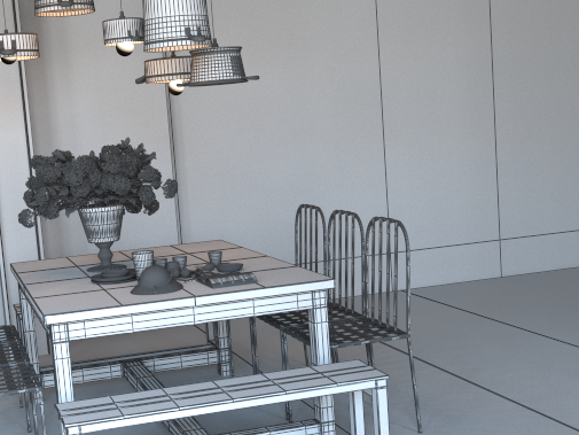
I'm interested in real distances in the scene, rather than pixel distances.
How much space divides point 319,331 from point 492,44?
4778 millimetres

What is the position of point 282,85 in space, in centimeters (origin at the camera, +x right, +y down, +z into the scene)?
(-6, -102, 791)

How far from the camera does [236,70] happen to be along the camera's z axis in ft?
16.0

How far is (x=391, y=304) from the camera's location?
307 inches

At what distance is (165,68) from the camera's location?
541cm

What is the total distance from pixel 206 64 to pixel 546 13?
4.64 meters

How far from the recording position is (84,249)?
7.31 meters

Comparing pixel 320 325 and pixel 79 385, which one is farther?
pixel 79 385

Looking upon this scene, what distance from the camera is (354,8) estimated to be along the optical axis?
8073 mm

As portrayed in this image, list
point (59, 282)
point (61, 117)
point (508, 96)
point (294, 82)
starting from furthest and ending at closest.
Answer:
point (508, 96), point (294, 82), point (61, 117), point (59, 282)

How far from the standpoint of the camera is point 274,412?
5.17m

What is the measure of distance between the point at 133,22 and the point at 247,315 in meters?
1.58

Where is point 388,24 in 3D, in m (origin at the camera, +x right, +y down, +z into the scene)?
(0.77, -1.52, 8.18)

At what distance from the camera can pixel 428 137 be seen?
8363mm

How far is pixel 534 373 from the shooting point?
5.62 metres

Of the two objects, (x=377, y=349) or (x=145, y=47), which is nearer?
(x=145, y=47)

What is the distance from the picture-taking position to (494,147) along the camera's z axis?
8.58 m

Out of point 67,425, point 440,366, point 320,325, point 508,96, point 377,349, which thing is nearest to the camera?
point 67,425

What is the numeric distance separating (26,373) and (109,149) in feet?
4.28

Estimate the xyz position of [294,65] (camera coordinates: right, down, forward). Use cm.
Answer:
(3, -117, 794)

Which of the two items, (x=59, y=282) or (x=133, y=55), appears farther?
(x=133, y=55)

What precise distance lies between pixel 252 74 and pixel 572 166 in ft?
9.58

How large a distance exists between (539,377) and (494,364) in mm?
359
